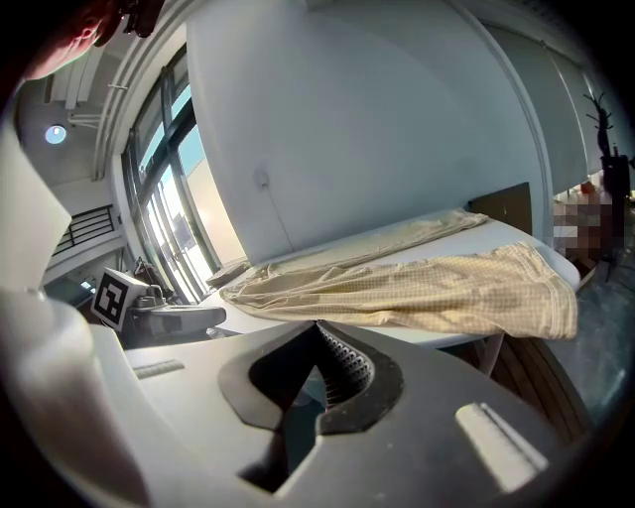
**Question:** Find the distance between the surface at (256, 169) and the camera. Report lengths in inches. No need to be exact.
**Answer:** 33 inches

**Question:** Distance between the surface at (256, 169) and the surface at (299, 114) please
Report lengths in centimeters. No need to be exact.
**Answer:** 41 centimeters

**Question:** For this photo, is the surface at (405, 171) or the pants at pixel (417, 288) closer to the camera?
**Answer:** the pants at pixel (417, 288)

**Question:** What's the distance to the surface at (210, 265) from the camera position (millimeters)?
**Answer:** 1655 millimeters

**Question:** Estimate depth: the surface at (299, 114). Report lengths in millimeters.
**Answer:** 666 millimeters

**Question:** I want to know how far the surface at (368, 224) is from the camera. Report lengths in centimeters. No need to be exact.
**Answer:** 78 centimeters

